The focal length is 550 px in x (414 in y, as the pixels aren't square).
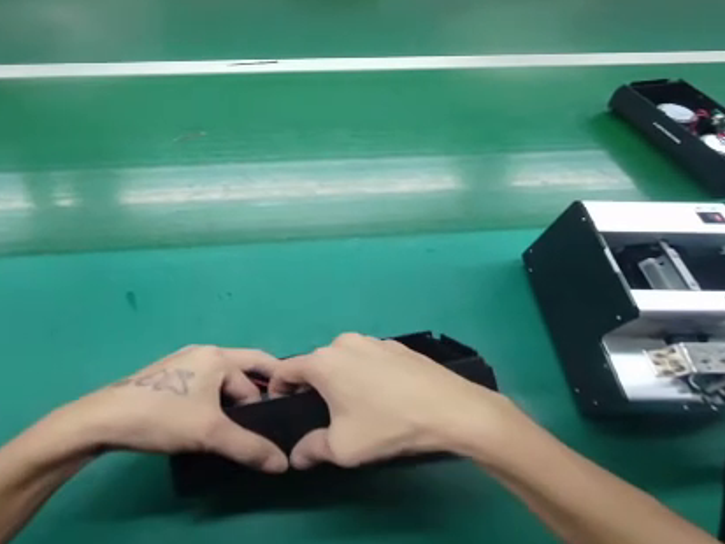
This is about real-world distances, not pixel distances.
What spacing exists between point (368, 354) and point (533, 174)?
444mm

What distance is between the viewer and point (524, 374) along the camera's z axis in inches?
21.89

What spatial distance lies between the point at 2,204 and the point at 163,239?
205 millimetres

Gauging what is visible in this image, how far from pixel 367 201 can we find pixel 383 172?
6.3 cm

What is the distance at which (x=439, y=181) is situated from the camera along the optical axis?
0.676 metres

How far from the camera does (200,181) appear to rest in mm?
636

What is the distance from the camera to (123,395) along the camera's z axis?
36.2 centimetres

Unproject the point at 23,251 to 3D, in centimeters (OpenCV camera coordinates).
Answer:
(-34.9, -2.3, 55.8)

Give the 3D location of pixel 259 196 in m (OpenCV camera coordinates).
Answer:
(-0.119, -0.111, 0.629)

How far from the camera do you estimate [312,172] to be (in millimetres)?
662

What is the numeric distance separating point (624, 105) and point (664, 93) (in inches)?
2.91

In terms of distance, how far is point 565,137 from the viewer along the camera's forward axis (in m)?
0.742

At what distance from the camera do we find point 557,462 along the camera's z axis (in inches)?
13.69

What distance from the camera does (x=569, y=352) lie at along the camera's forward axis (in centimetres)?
54.2

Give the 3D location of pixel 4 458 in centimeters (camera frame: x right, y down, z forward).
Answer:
(-19.2, 12.6, 33.1)

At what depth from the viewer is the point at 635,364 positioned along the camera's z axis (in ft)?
1.593

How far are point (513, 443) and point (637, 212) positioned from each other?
0.267m
